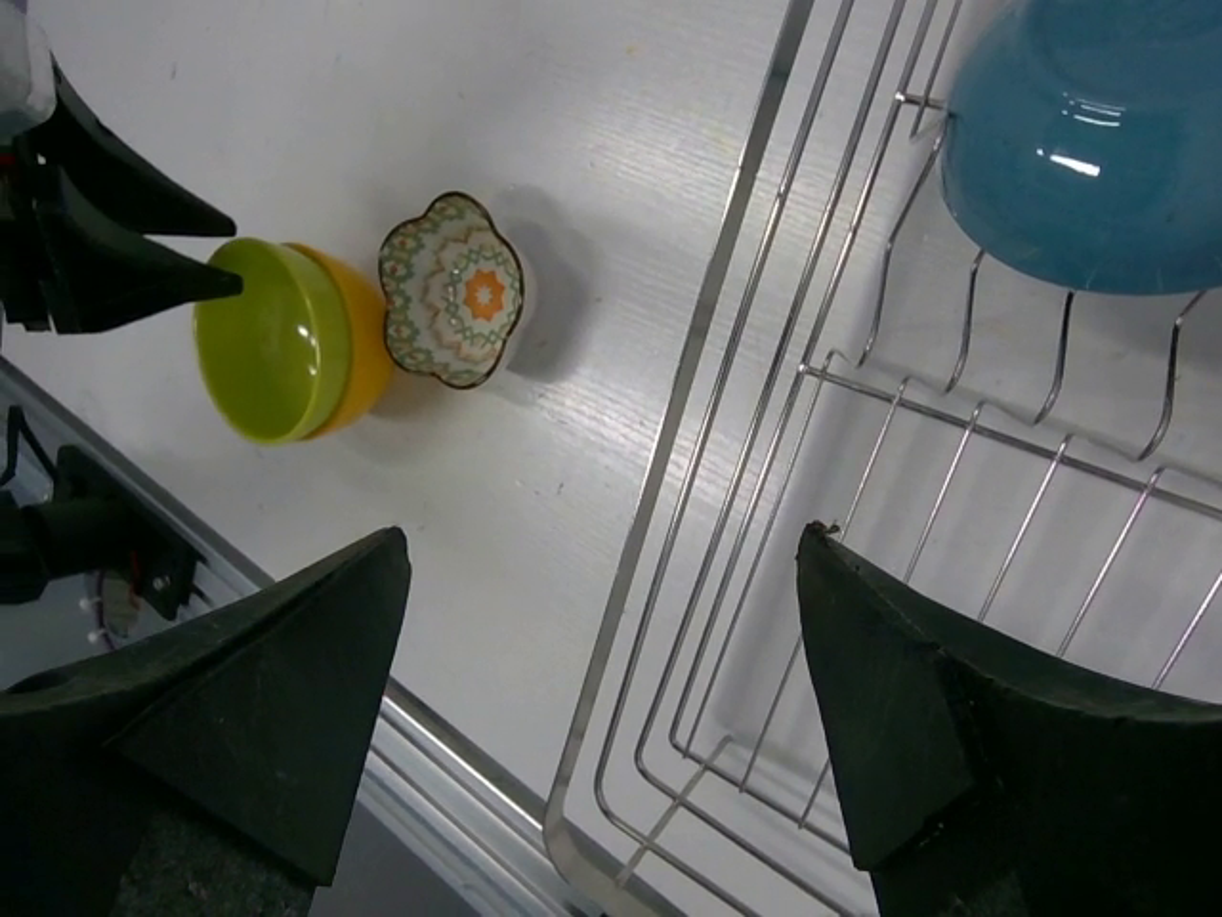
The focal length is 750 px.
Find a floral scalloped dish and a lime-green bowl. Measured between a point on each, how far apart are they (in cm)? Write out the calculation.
Floral scalloped dish: at (447, 268), depth ≈ 41.9 cm
Lime-green bowl: at (273, 344), depth ≈ 44.9 cm
Difference across the image ≈ 11.8 cm
Depth difference = 44.9 - 41.9 = 3.0 cm
Straight-line distance = √(difference across the image² + depth difference²) = √(11.8² + 3.0²) = 12.2 cm
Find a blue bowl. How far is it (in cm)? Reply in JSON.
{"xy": [1083, 132], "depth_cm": 19.1}
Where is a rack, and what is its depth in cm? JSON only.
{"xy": [1051, 516], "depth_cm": 29.2}
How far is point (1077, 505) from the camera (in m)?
0.287
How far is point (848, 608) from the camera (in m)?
0.113
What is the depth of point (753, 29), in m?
0.330
